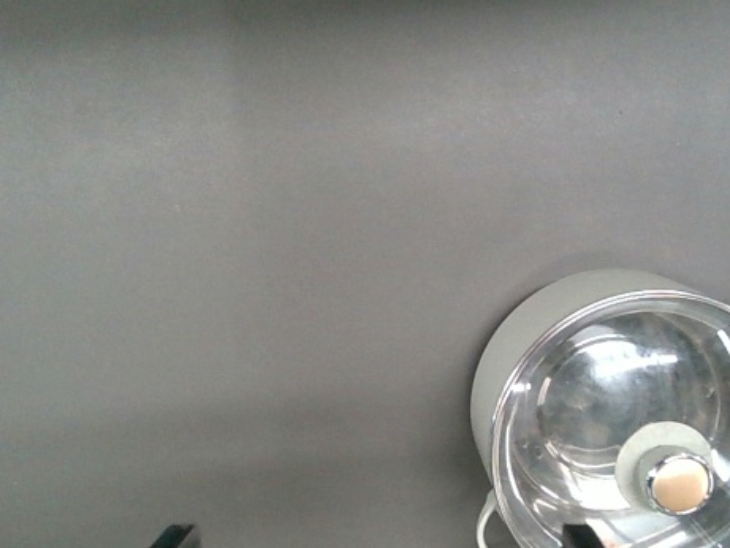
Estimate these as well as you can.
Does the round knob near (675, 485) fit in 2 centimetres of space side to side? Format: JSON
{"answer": false}

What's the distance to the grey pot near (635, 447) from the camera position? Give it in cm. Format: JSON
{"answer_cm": 42.6}

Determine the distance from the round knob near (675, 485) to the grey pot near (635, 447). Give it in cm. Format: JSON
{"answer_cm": 3.6}

